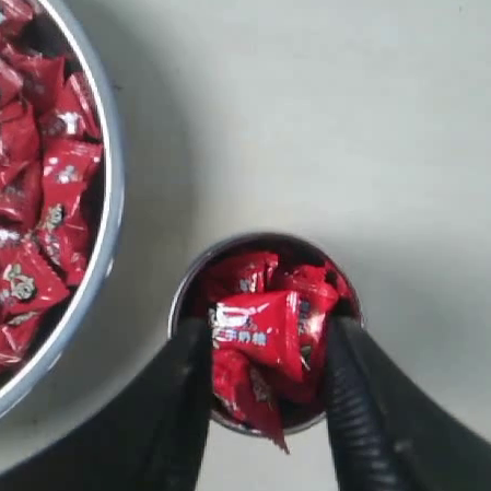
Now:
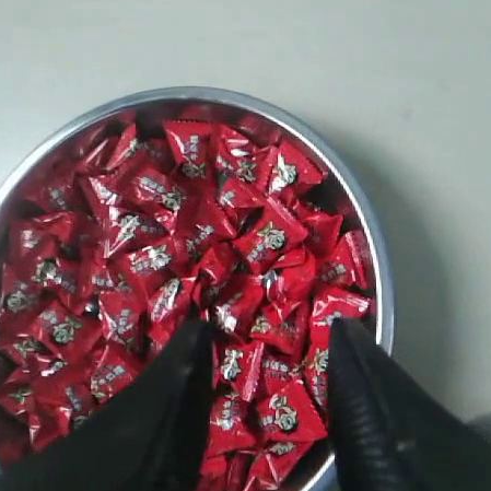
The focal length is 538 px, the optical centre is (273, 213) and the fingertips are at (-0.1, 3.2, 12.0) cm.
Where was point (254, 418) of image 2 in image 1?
out of view
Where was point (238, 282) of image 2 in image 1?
out of view
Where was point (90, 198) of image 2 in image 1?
out of view
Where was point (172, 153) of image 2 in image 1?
out of view
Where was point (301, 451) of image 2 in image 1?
[43, 316]
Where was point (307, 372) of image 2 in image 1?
[41, 234]
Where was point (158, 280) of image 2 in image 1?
out of view
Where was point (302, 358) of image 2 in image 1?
[36, 222]
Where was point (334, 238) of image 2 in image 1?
[59, 86]
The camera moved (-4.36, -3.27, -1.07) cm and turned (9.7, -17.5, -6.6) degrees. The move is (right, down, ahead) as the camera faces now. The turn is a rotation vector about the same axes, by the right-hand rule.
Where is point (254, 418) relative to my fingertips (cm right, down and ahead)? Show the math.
In image 1: out of view, so can't triangulate
Depth ≈ 26.2 cm
Right of the camera = (x - centre x) * depth / focal length = (254 - 273) * 26.2 / 538 = -0.9 cm
Down from the camera = (y - centre y) * depth / focal length = (418 - 213) * 26.2 / 538 = 10.0 cm
Offset = (right, down, depth) - fingertips = (-0.9, 10.0, 26.2) - (-0.1, 3.2, 12.0) = (-0.8, 6.8, 14.2) cm
Would closing now pinch that exact spot? no
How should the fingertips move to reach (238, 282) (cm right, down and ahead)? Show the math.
In image 1: out of view, so can't triangulate
Depth ≈ 28.9 cm
Right of the camera = (x - centre x) * depth / focal length = (238 - 273) * 28.9 / 538 = -1.9 cm
Down from the camera = (y - centre y) * depth / focal length = (282 - 213) * 28.9 / 538 = 3.7 cm
Offset = (right, down, depth) - fingertips = (-1.9, 3.7, 28.9) - (-0.1, 3.2, 12.0) = (-1.8, 0.5, 16.9) cm
Would closing now pinch that exact spot? no
